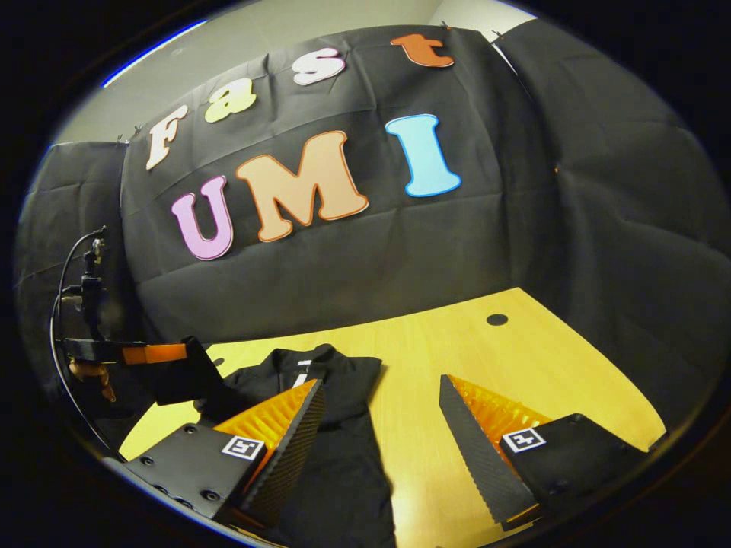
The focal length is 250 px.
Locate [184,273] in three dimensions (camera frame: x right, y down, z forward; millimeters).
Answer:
(-691, -22, 779)

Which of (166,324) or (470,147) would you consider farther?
(166,324)

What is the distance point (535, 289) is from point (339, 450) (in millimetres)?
813

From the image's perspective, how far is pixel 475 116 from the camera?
0.585 metres

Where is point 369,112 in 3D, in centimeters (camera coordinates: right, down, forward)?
(0.8, -57.0, 62.5)

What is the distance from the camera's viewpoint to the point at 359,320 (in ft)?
2.624

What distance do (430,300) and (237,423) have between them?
0.724 m

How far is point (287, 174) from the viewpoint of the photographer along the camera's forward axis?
2.252 ft

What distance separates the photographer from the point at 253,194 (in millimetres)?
706

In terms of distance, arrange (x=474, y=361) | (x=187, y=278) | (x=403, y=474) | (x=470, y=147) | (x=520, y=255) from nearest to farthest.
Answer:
(x=403, y=474), (x=474, y=361), (x=470, y=147), (x=520, y=255), (x=187, y=278)

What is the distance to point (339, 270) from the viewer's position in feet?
2.512

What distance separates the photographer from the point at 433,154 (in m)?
0.642

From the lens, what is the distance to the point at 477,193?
25.65 inches

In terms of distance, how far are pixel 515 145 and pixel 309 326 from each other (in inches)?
38.13

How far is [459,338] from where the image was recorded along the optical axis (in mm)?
538

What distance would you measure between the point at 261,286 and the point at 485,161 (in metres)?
0.836

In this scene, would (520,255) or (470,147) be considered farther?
(520,255)
